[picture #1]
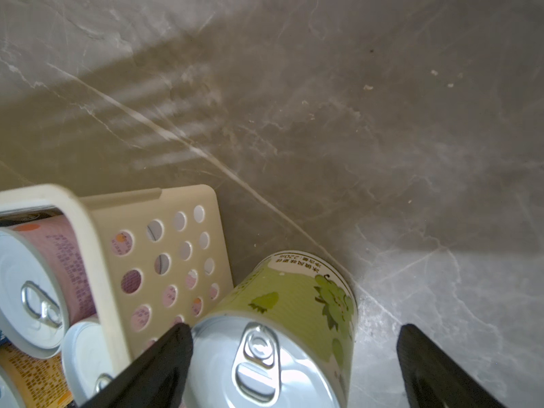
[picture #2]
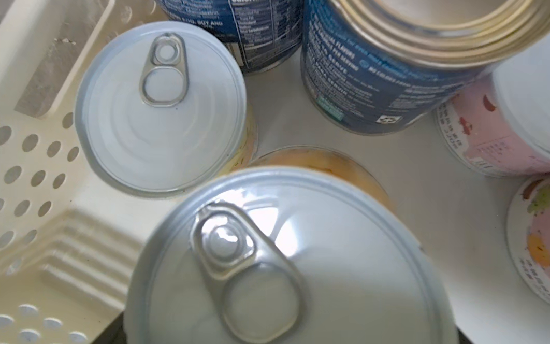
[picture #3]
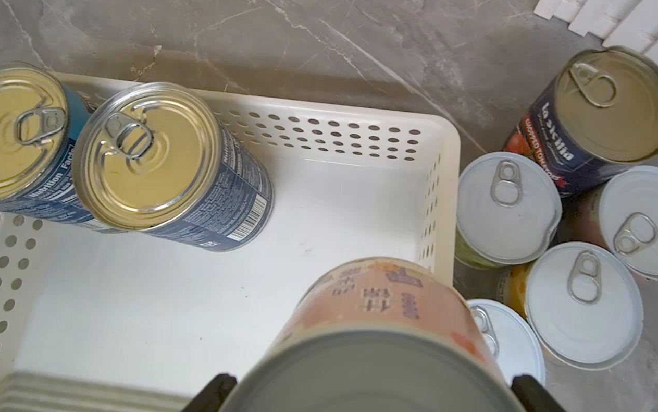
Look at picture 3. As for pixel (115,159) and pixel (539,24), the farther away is pixel (539,24).
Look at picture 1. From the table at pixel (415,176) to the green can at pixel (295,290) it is eight centimetres.
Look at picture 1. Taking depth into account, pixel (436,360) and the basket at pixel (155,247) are eleven centimetres apart.
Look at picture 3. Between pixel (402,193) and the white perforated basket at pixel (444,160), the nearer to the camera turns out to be the white perforated basket at pixel (444,160).
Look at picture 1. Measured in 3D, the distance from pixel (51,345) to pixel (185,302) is ten centimetres.
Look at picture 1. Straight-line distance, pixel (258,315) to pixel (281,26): thirteen centimetres.
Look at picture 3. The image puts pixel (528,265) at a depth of twenty-three centimetres.
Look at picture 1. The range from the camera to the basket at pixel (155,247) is ten centimetres.
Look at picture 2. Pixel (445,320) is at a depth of eight centimetres.
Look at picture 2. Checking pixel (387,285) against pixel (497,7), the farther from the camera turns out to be pixel (497,7).
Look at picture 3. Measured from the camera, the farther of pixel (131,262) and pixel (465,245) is pixel (131,262).
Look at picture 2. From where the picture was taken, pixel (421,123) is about twenty-one centimetres away.
